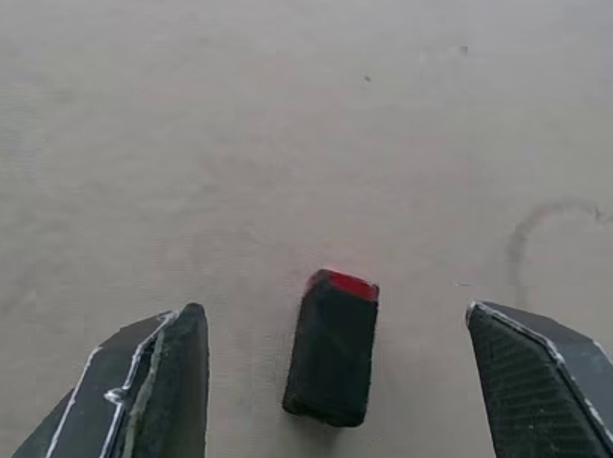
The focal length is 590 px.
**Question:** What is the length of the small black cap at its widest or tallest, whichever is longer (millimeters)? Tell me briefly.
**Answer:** Around 32 millimetres, longest side.

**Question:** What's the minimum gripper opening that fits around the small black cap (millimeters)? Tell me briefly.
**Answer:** I'd estimate 16 millimetres.

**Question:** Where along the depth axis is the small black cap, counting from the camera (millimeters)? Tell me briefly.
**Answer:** Estimated at 122 millimetres.

